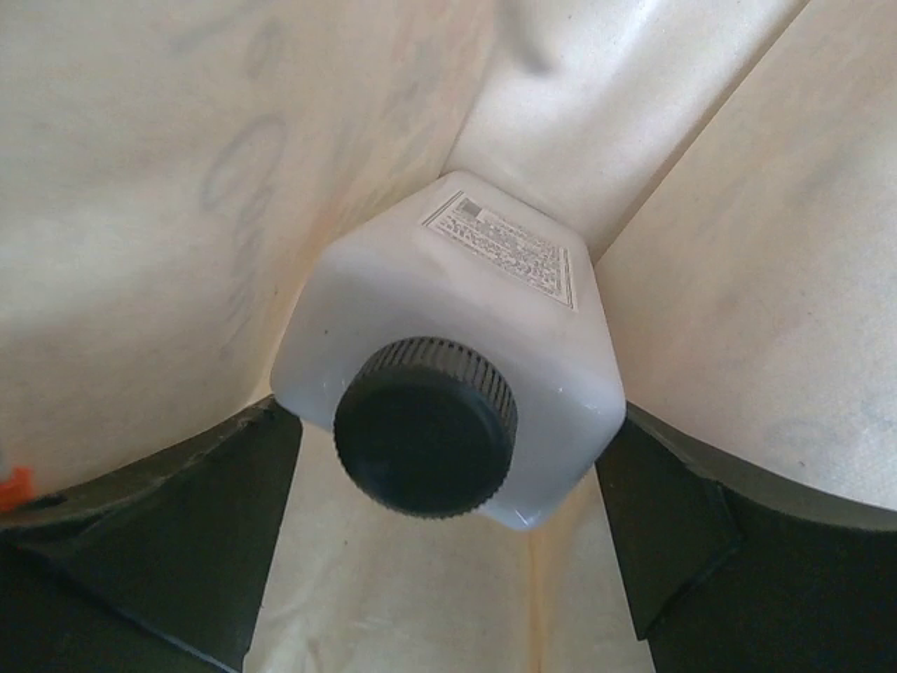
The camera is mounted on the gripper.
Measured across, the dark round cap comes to 3.1 cm.
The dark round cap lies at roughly 9.4 cm from the camera.
